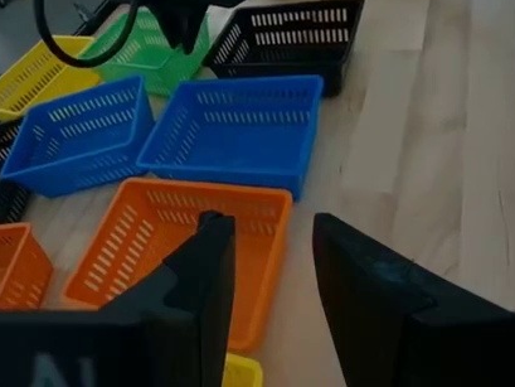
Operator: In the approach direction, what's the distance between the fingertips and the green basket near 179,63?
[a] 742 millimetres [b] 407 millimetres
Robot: b
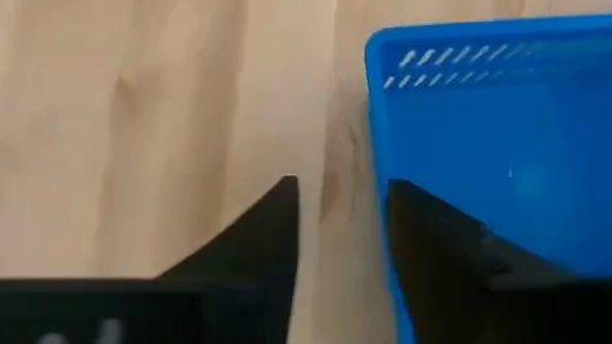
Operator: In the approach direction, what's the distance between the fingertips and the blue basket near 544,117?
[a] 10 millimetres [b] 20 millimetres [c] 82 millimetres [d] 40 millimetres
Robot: c
